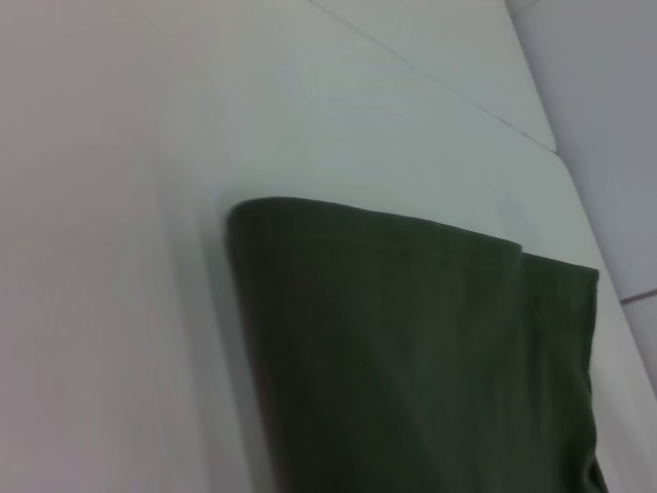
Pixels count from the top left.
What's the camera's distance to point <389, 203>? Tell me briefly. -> Point <389, 203> has a depth from the camera of 35.6 cm.
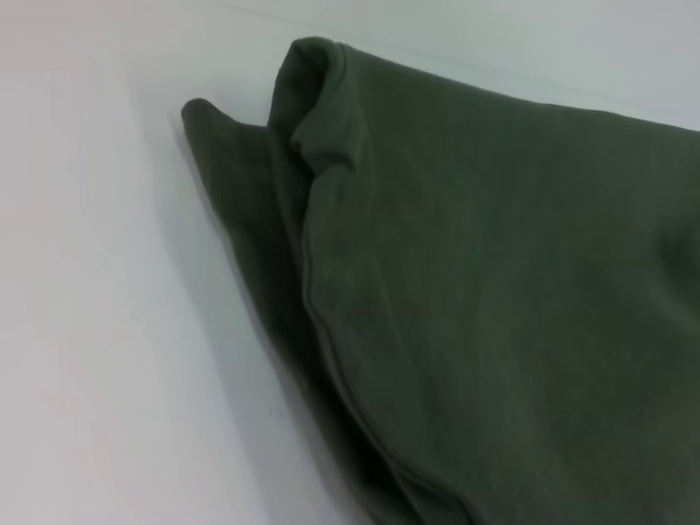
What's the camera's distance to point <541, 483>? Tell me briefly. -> Point <541, 483> has a depth from the camera of 24.7 cm.
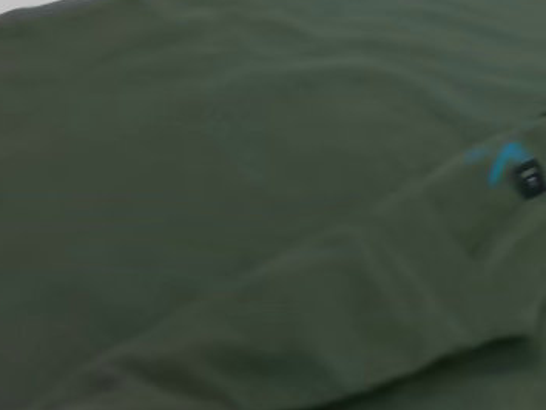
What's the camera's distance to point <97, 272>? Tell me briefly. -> Point <97, 272> has a depth from the camera of 33.3 cm.
